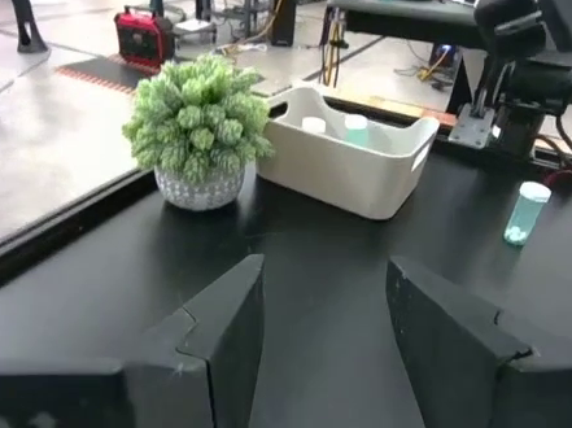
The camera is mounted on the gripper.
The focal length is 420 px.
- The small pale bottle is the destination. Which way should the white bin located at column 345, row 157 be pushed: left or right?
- right
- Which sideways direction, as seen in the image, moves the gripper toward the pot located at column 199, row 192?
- left
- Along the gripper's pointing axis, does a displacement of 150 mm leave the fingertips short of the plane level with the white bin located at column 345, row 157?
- yes
